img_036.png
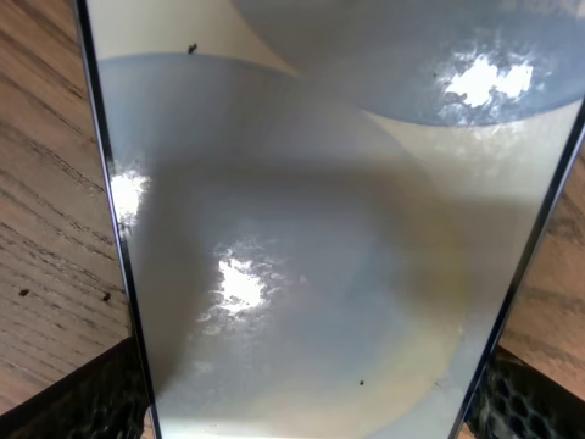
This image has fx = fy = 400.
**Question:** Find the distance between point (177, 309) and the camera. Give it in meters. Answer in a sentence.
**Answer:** From the look of it, point (177, 309) is 0.078 meters from the camera.

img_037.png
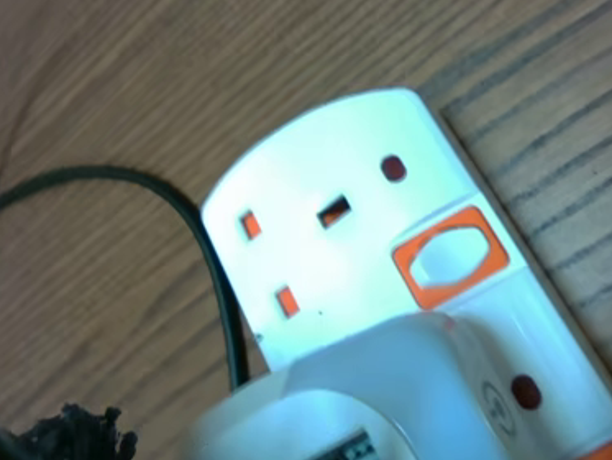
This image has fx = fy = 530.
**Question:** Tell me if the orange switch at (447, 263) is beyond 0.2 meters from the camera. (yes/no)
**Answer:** no

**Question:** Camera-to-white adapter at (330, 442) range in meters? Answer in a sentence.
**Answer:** Seen from the camera, the white adapter at (330, 442) lies at a depth of 0.084 meters.

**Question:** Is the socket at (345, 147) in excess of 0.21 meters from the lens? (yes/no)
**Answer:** no

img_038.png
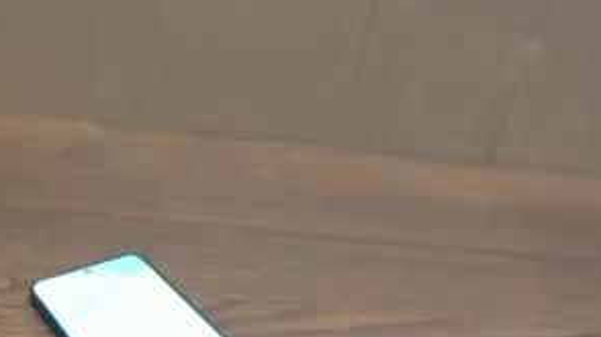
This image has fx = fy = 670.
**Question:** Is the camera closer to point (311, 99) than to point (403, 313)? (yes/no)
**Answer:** no

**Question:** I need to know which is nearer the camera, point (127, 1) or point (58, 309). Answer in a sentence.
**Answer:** Looking at point (127, 1) and point (58, 309), the camera sits closer to point (58, 309).

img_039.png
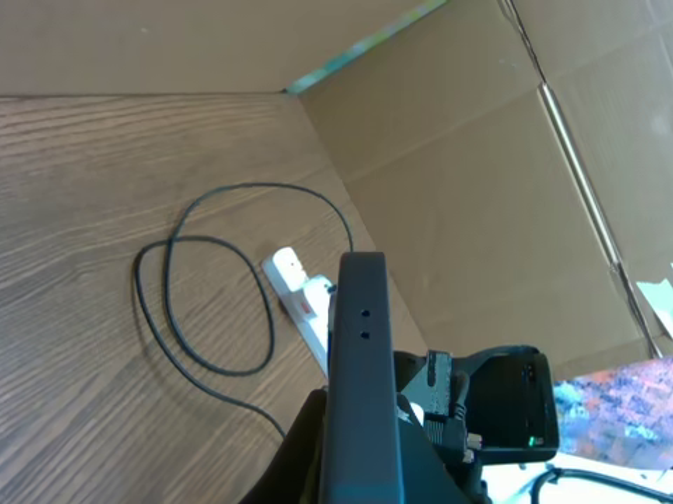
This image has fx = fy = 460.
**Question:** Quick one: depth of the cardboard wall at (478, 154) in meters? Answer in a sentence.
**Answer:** Seen from the camera, the cardboard wall at (478, 154) lies at a depth of 0.891 meters.

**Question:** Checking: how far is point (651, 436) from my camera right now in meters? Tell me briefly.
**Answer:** Point (651, 436) is at a depth of 0.945 meters.

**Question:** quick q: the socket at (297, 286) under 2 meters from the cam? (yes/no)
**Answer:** yes

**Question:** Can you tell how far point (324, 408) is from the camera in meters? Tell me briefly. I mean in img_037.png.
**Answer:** The depth of point (324, 408) is 0.085 meters.

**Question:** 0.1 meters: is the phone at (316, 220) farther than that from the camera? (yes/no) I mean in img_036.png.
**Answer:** no

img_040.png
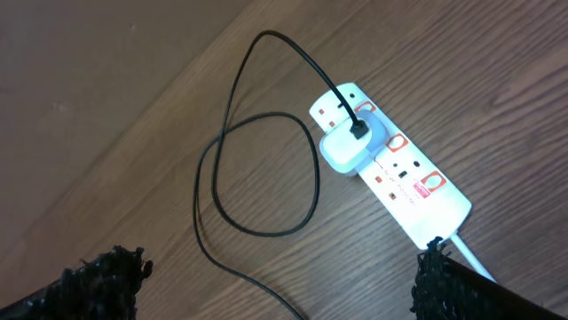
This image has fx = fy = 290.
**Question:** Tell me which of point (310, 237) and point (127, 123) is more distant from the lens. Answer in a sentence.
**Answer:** Of the pair point (310, 237) and point (127, 123), the one farther out is point (127, 123).

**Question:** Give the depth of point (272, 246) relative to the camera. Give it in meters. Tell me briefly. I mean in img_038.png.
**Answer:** In camera coordinates, point (272, 246) has a depth of 0.464 meters.

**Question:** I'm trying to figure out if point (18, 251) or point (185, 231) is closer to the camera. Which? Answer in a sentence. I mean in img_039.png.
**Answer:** From the camera's viewpoint, the closer of point (18, 251) and point (185, 231) is point (18, 251).

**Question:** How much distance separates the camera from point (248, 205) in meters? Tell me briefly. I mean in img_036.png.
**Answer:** Measured from the camera, point (248, 205) is 0.066 meters away.

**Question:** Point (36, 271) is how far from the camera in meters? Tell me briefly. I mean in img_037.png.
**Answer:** Point (36, 271) is at a depth of 0.230 meters.

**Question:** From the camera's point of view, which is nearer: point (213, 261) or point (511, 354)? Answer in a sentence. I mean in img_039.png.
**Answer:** Between point (511, 354) and point (213, 261), the nearer to the camera turns out to be point (511, 354).

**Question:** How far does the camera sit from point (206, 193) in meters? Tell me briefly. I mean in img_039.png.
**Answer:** The range from the camera to point (206, 193) is 0.614 meters.

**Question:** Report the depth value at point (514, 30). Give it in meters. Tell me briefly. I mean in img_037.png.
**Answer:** Looking through the camera, point (514, 30) is about 0.133 meters away.

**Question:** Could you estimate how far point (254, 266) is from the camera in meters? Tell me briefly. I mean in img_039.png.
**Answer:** The camera is separated from point (254, 266) by 0.639 meters.

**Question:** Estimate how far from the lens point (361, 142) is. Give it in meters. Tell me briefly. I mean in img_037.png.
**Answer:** Point (361, 142) is at a depth of 0.125 meters.

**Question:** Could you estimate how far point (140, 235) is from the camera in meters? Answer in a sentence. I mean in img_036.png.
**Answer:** From where the picture was taken, point (140, 235) is about 0.072 meters away.

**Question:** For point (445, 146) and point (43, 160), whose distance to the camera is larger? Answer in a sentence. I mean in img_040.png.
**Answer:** Of point (445, 146) and point (43, 160), the one farther from the camera is point (43, 160).

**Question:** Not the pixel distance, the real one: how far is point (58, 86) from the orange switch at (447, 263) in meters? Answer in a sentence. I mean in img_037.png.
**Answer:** In the real scene, point (58, 86) and the orange switch at (447, 263) are separated by 0.190 meters, point to point.

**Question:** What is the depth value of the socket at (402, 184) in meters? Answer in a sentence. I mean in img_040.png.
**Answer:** Measured from the camera, the socket at (402, 184) is 0.298 meters away.

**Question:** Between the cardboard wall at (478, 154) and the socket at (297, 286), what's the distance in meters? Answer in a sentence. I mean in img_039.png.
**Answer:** distance from the cardboard wall at (478, 154) to the socket at (297, 286) is roughly 0.476 meters

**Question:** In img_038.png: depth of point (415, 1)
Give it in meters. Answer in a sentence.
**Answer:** The distance from the camera to point (415, 1) comes out to 0.607 meters.

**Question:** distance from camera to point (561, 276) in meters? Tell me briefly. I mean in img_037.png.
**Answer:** Along the camera's viewing axis, point (561, 276) is 0.120 meters out.

